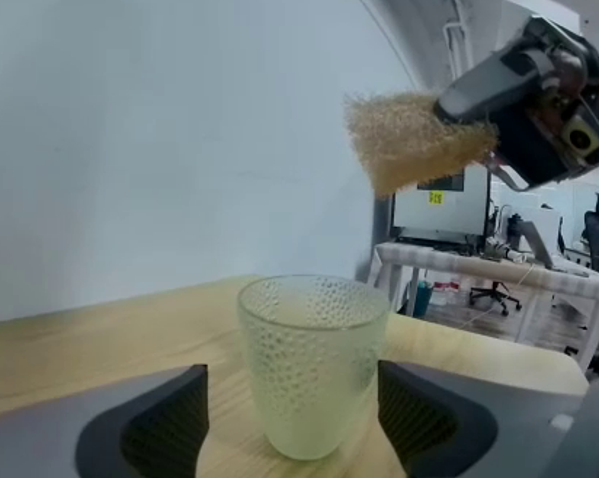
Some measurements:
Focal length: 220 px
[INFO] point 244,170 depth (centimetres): 48
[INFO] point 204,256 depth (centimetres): 43
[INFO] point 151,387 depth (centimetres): 7
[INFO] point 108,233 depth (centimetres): 29
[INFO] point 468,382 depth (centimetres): 6
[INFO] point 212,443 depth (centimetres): 10
